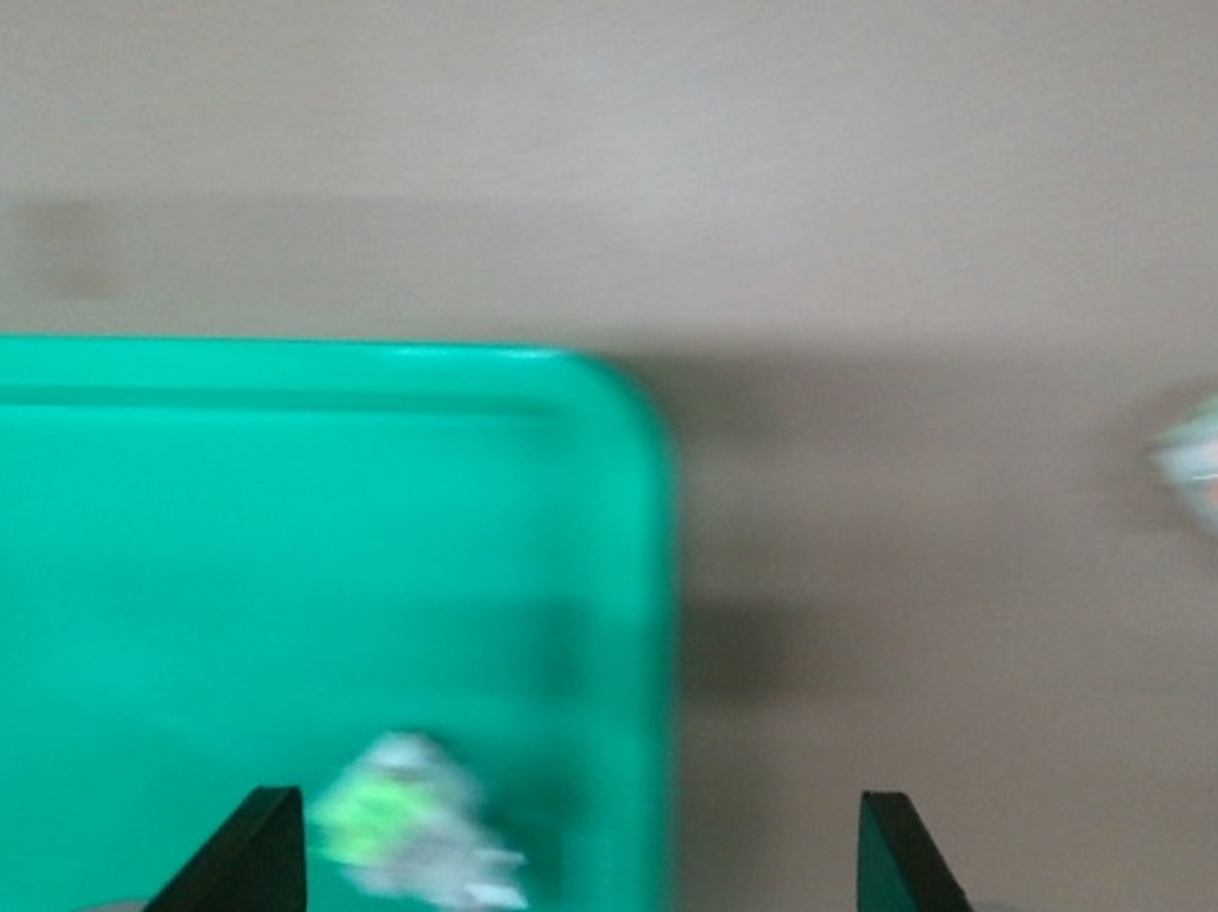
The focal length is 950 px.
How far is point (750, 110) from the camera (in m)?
0.268
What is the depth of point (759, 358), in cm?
28.5
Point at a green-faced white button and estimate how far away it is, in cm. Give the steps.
Pixel: (416, 818)
Endpoints: (379, 895), (481, 794)
Apparent size = √((481 − 379)² + (895 − 794)²) = 144 px
Real size ≈ 4.7 cm
Depth = focal length × real size / apparent size = 950 × 4.7 / 144 = 31.0 cm
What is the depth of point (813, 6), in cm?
26.1
